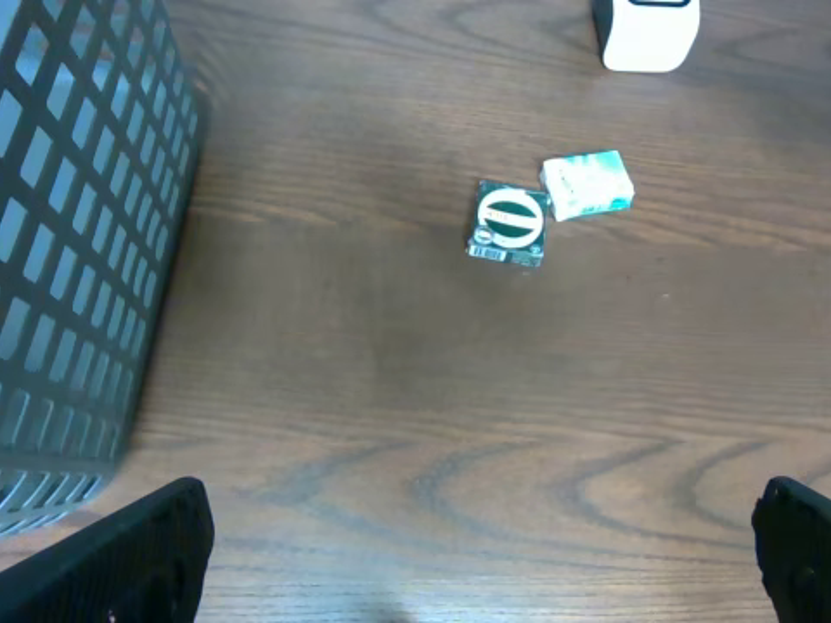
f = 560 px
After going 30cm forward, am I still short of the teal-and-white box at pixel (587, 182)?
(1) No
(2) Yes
(2) Yes
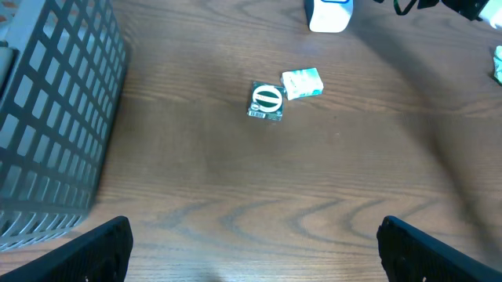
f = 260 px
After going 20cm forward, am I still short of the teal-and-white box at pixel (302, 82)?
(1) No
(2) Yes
(2) Yes
